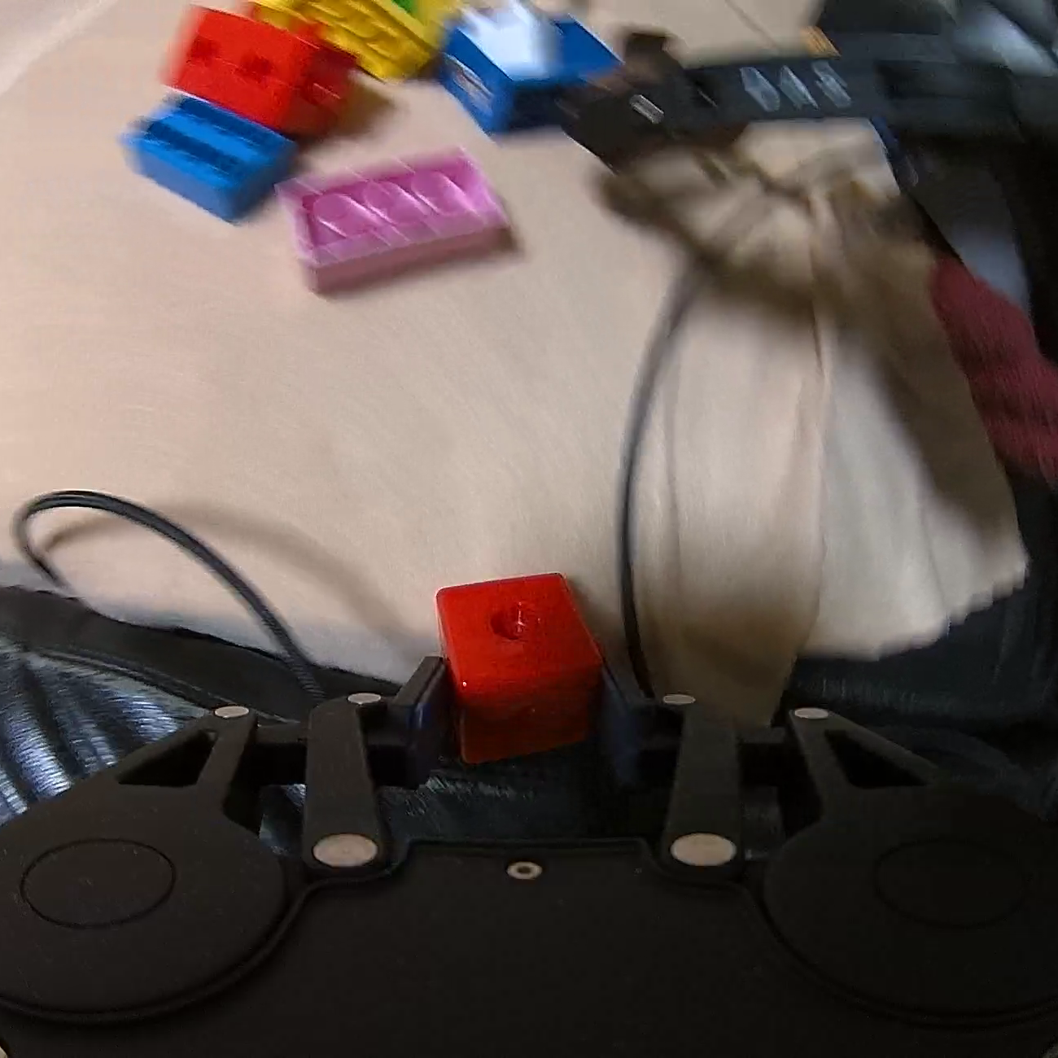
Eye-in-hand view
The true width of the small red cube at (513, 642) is 3.3cm.
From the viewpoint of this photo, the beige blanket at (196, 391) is 16.0cm away.
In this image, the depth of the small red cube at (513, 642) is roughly 13.3cm.
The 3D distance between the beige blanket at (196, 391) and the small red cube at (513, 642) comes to 12.0cm.
